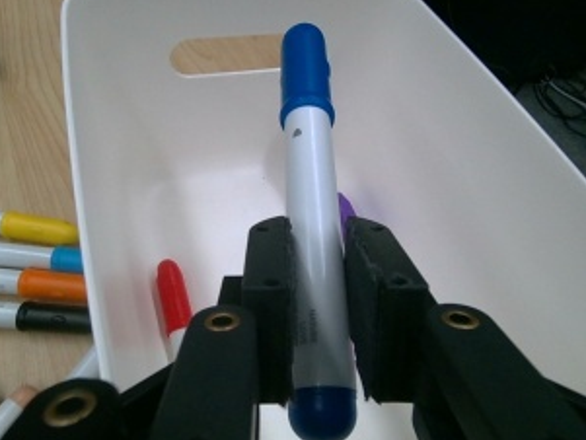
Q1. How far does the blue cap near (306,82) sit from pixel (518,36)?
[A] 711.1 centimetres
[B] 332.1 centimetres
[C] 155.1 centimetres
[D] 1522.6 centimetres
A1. C

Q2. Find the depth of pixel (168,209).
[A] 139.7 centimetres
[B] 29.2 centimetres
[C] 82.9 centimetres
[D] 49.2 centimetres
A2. B

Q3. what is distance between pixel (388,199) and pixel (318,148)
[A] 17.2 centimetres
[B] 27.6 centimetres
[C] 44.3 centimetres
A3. A

